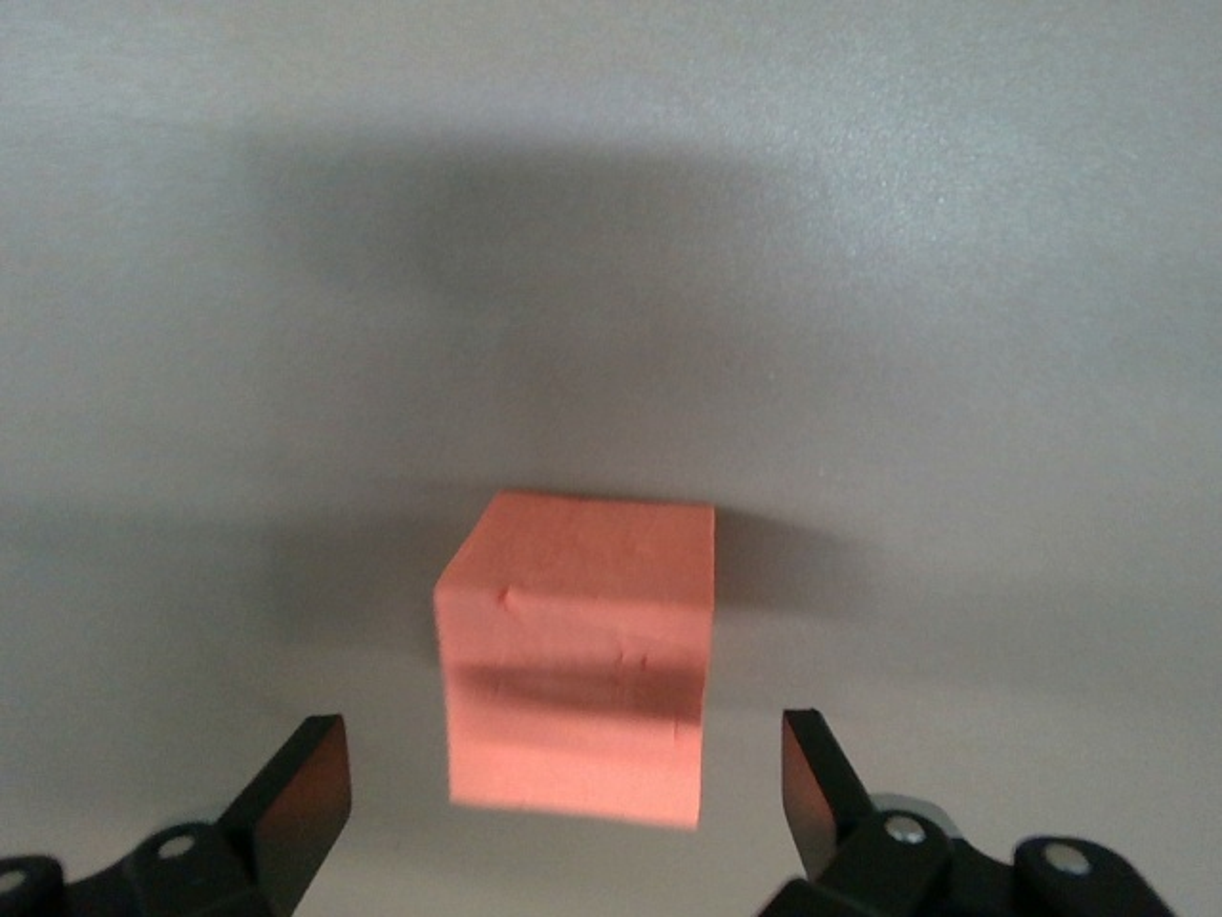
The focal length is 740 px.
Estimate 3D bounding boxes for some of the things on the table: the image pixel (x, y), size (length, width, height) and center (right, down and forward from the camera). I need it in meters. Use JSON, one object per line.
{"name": "orange foam block", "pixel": [575, 633], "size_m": [0.062, 0.062, 0.060], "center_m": [-0.006, 0.049, 0.201]}

